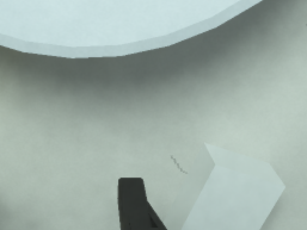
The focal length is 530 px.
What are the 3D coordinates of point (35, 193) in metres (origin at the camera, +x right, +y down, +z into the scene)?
(-0.043, 0.029, 0.188)

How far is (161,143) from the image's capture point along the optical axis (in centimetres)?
18.8

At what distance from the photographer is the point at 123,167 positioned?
0.189 metres

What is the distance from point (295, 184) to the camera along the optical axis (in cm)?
20.3

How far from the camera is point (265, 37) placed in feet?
0.582

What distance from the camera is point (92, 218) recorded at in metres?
0.196

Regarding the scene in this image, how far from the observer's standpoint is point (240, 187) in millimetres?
180

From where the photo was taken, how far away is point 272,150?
0.195m

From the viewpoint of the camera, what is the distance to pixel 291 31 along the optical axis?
17.8 centimetres

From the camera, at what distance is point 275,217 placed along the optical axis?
0.208 metres
